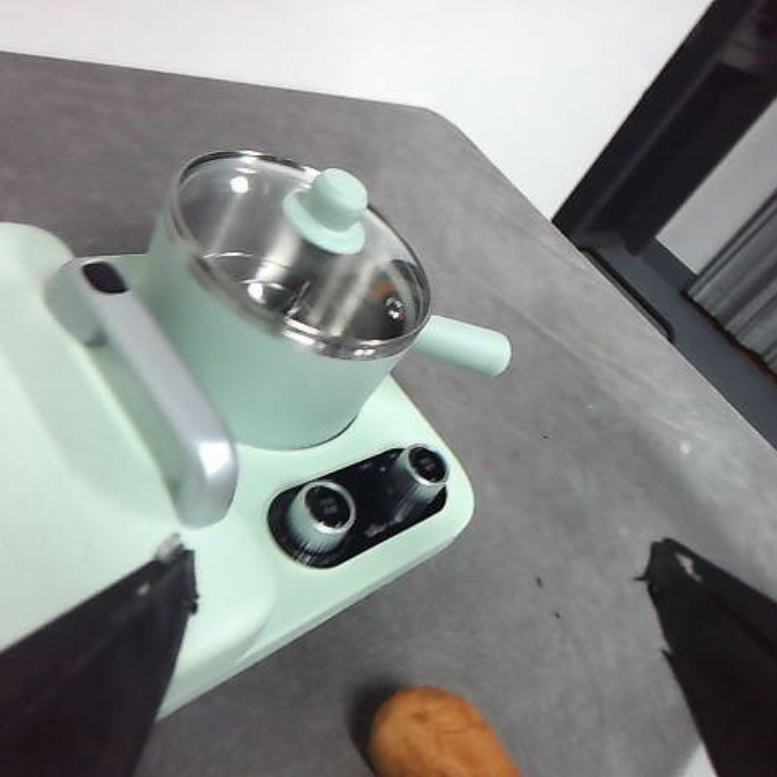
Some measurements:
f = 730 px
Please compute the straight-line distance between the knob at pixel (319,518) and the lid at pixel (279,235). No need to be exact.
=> ~16 centimetres.
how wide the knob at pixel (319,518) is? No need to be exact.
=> ~3 centimetres.
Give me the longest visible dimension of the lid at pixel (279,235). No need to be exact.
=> ~15 centimetres.
